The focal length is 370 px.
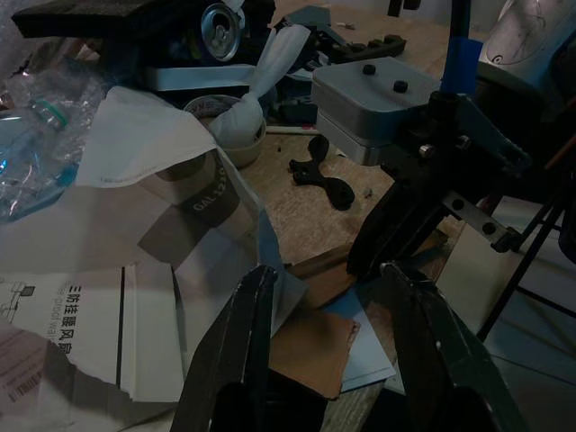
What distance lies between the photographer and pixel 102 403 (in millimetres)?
158

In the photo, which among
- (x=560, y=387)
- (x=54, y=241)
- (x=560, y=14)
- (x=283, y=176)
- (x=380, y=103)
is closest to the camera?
(x=380, y=103)

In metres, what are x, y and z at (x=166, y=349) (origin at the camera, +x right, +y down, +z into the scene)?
(-0.057, 0.061, 0.167)

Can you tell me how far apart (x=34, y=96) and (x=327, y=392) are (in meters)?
0.323

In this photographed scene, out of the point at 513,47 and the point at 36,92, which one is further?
the point at 36,92

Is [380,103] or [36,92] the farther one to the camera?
[36,92]

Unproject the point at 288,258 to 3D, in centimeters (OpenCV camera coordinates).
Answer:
(-0.2, 3.1, 26.7)

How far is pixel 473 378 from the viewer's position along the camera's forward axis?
6.6 centimetres

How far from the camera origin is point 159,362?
6.31 inches

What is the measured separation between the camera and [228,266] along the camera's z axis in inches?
8.19

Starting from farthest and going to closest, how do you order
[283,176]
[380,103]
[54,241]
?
[283,176] > [54,241] > [380,103]

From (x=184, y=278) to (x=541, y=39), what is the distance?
22.2 cm

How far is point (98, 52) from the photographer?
0.332 meters

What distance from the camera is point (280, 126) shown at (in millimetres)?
399

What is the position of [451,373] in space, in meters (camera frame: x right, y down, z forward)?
(0.029, 0.029, 0.067)

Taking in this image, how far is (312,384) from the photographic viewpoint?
168mm

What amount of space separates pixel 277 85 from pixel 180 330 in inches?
13.06

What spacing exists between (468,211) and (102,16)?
11.17 inches

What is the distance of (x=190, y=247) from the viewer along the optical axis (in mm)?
221

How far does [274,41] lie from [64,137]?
0.213m

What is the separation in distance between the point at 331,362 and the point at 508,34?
190 mm

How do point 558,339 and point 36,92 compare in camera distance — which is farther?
point 558,339

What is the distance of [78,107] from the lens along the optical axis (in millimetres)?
300
